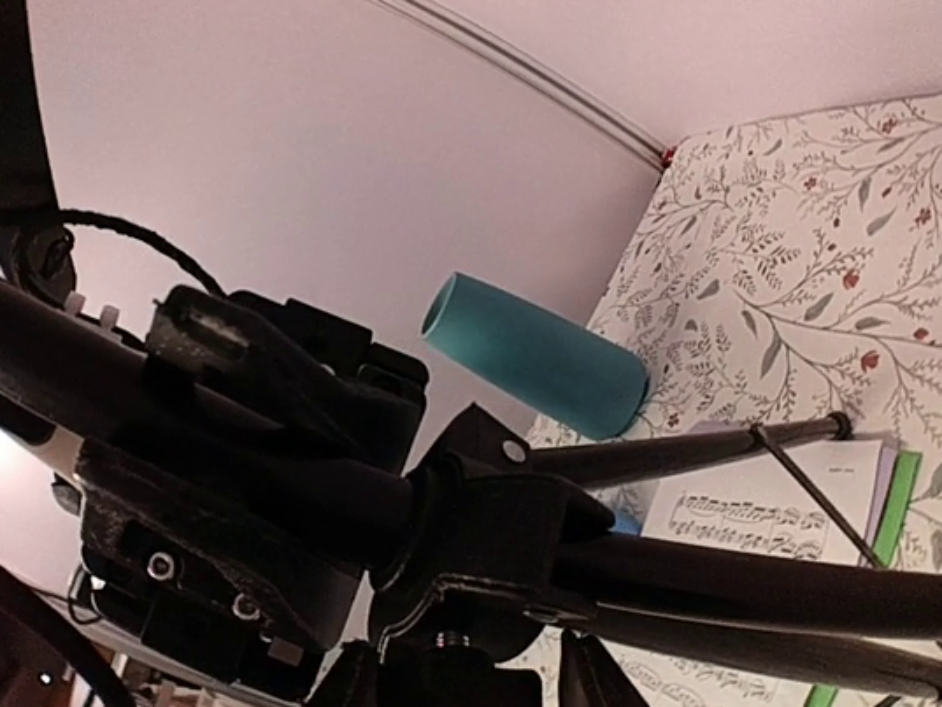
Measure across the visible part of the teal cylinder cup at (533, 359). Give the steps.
Real size ≈ 8.8 cm
Endpoints: (514, 397), (557, 314)
Apparent size = √((557 - 514)² + (397 - 314)²) = 93 px
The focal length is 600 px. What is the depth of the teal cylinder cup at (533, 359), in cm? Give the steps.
Distance = focal length · real size / apparent size = 600 · 8.8 / 93 = 56.8 cm
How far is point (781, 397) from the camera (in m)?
0.40
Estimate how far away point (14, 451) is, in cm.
70.3
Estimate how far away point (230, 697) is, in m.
0.86
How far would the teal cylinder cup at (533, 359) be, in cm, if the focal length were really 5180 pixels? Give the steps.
Distance = focal length · real size / apparent size = 5180 · 8.8 / 93 = 490.2 cm
